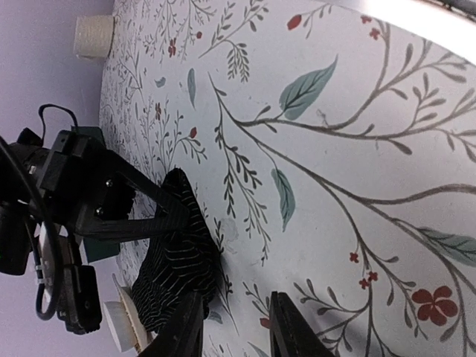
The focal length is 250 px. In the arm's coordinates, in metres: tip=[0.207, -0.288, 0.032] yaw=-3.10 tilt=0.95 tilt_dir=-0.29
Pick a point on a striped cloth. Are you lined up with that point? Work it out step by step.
Striped cloth: pixel (181, 263)
Spot straight below the gripper: (289, 276)
Offset right in the picture: about -0.057 m
Offset up in the picture: about -0.009 m (measured parallel to the ground, though from here the point appears above the landing spot)
Picture right, in the arm's axes = (cos(yaw), sin(yaw)) = (cos(-3.10), sin(-3.10)) = (-0.999, -0.042)
Picture up, in the arm's axes = (-sin(yaw), cos(yaw)) = (0.042, -0.999)
Move = offset right * picture right + offset up * picture up = -0.057 * (-0.999, -0.042) + (-0.009) * (0.042, -0.999) = (0.057, 0.011) m
Target = tip + move = (0.207, -0.288) + (0.057, 0.011) = (0.264, -0.277) m
Length of the move = sqrt(0.057^2 + 0.011^2) = 0.058 m
Lined up (within 0.02 m)? 0.058 >= 0.02, so no
